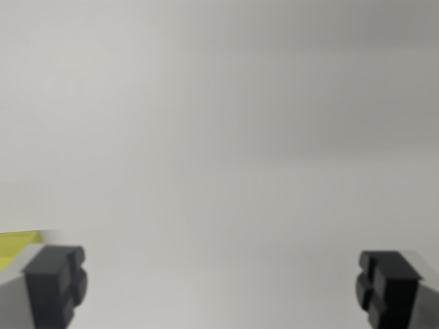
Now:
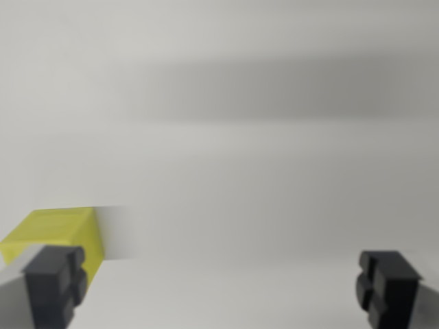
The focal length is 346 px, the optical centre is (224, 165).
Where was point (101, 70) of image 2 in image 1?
[36, 142]
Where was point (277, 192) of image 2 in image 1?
[171, 219]
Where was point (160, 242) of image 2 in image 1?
[92, 255]
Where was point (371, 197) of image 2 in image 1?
[238, 219]
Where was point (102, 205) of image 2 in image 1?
[46, 231]
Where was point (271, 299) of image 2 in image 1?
[177, 292]
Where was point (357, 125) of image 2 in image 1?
[220, 172]
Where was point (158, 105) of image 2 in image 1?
[78, 163]
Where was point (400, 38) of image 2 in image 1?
[239, 116]
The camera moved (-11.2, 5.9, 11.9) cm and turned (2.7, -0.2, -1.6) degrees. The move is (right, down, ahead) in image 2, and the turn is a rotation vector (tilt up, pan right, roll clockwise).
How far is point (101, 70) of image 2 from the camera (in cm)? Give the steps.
In image 1: (36, 142)
Lens distortion: small
With the camera's turn undone = (36, 142) rotated by (-2.7, 0.2, 1.6) degrees = (38, 153)
Parallax in y = 153 - 70 = 83 px
Pixels from centre = 153 - 165 = -12 px
Depth = (focal length * move down - pixels from centre * move ahead) / parallax = (346 * 5.9 - (-12) * 11.9) / 83 = (2041.4 - (-142.8)) / 83 = 2184.2 / 83 = 26.3 cm
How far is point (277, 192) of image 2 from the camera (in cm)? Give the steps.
In image 1: (171, 219)
Lens distortion: small
With the camera's turn undone = (171, 219) rotated by (-2.7, 0.2, 1.6) degrees = (170, 234)
Parallax in x = 170 - 277 = -107 px
Pixels from centre = 170 - 224 = -54 px
Depth = (focal length * move right - pixels from centre * move ahead) / parallax = (346 * (-11.2) - (-54) * 11.9) / (-107) = (-3875.2 - (-642.6)) / (-107) = -3232.6 / (-107) = 30.2 cm
